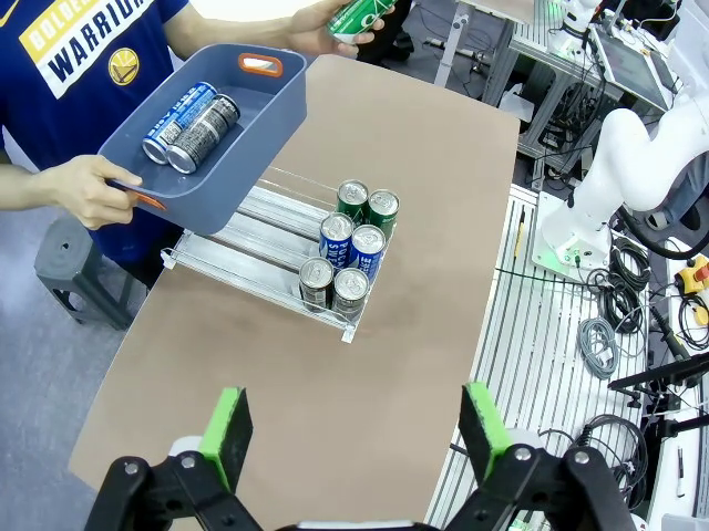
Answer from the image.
* **depth to the dispenser at column 226, row 254:** 719 mm
* **point column 546, row 351 depth:** 847 mm
* **point column 626, row 313 z-depth:** 894 mm
